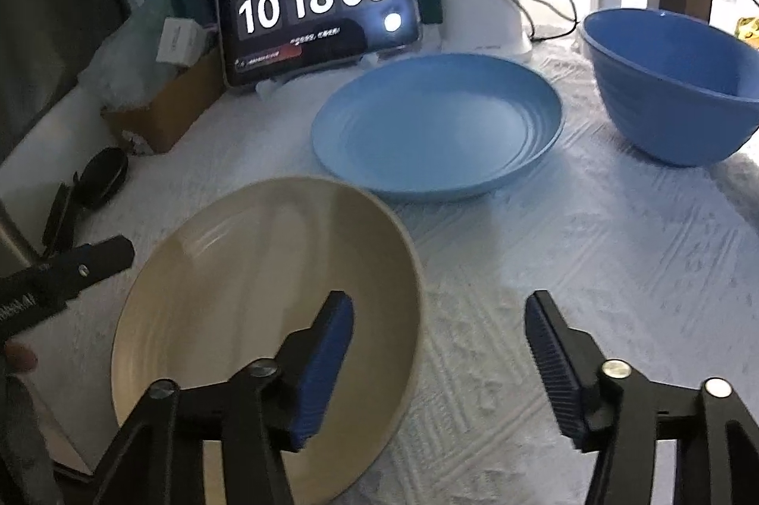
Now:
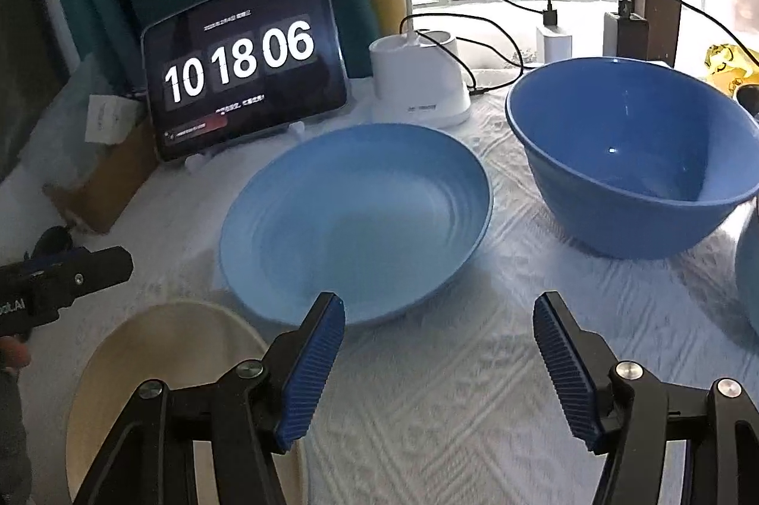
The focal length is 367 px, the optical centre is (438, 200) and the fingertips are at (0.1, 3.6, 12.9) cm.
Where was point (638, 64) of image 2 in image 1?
[678, 17]
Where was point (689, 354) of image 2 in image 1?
[730, 246]
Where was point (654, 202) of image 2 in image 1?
[698, 91]
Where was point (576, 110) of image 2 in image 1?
[629, 48]
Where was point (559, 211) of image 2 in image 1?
[621, 117]
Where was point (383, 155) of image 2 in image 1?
[459, 79]
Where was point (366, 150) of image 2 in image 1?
[443, 74]
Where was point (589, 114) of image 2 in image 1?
[639, 53]
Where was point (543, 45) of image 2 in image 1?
[597, 1]
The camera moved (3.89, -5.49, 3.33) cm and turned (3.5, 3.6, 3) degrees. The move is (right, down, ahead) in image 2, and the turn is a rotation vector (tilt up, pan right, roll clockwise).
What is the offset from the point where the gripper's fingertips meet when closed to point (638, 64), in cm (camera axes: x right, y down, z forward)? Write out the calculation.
In image 1: (678, 17)
Lens distortion: too large to triangulate
Depth: about 23.0 cm
Right of the camera: about 14.9 cm
Down from the camera: about -10.1 cm
From the fingertips = (right, down, depth) - fingertips = (14.9, -10.1, 23.0) - (0.1, 3.6, 12.9) = (14.8, -13.7, 10.1) cm
Between the fingers? no
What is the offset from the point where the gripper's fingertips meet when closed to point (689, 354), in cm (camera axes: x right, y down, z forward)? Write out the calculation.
In image 1: (730, 246)
Lens distortion: too large to triangulate
Depth: about 15.1 cm
Right of the camera: about 13.6 cm
Down from the camera: about 8.4 cm
From the fingertips = (right, down, depth) - fingertips = (13.6, 8.4, 15.1) - (0.1, 3.6, 12.9) = (13.5, 4.8, 2.2) cm
Between the fingers? no
